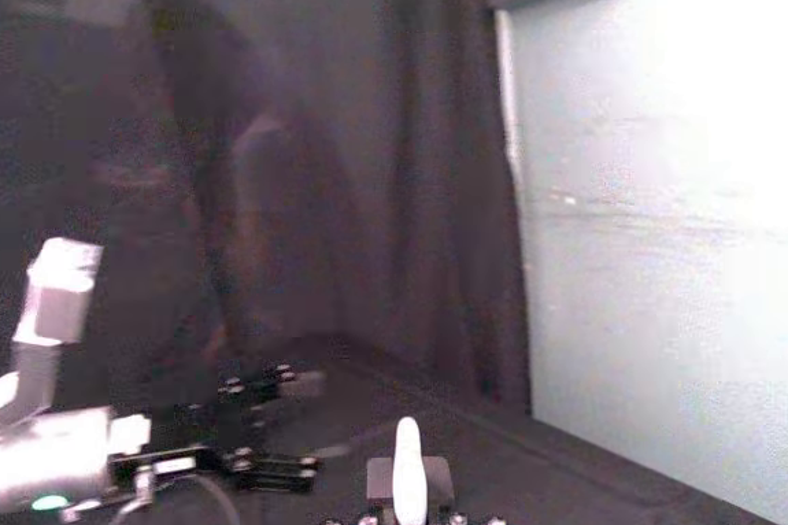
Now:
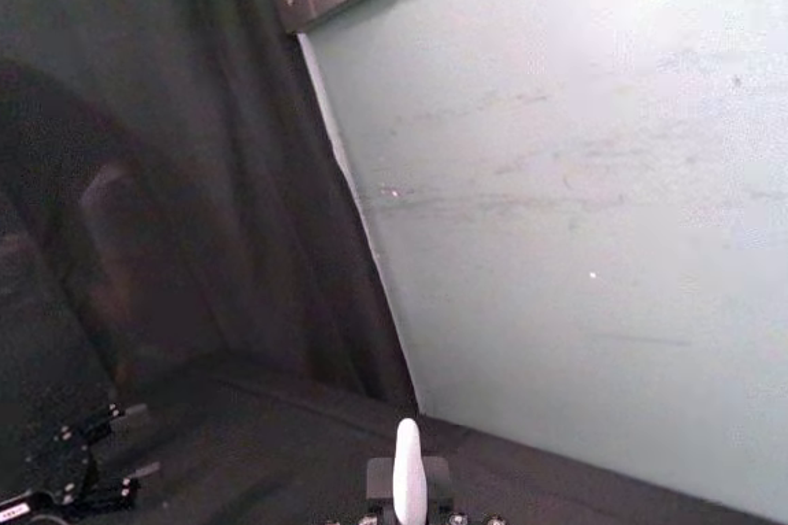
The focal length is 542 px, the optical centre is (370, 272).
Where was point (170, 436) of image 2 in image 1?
[297, 414]
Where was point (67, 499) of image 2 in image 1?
[242, 466]
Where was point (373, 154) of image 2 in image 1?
[554, 153]
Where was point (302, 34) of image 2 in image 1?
[503, 11]
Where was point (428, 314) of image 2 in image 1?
[574, 341]
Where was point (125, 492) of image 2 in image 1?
[308, 474]
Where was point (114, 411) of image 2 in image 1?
[285, 373]
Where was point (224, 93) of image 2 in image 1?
[406, 60]
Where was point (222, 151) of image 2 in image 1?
[391, 121]
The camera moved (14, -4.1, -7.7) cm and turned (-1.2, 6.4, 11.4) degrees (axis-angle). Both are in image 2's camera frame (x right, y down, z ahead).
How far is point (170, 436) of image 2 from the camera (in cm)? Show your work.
Same point in image 1: (297, 414)
Lens distortion: small
Without the rotation = (297, 414) rotated by (1.2, -6.4, -11.4) degrees = (264, 422)
Disparity in x = 264 - 170 = 94 px
Pixels from centre = 264 - 370 = -106 px
Depth = (focal length × move right - pixels from centre × move ahead) / disparity = (542 × 14 - (-106) × (-7.7)) / 94 = (7588 - 816.2) / 94 = 6771.8 / 94 = 72.0 cm
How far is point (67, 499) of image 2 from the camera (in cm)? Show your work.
Same point in image 1: (242, 466)
Lens distortion: small
Without the rotation = (242, 466) rotated by (1.2, -6.4, -11.4) degrees = (219, 487)
Disparity in x = 219 - 67 = 152 px
Pixels from centre = 219 - 370 = -151 px
Depth = (focal length × move right - pixels from centre × move ahead) / disparity = (542 × 14 - (-151) × (-7.7)) / 152 = (7588 - 1162.7) / 152 = 6425.3 / 152 = 42.3 cm
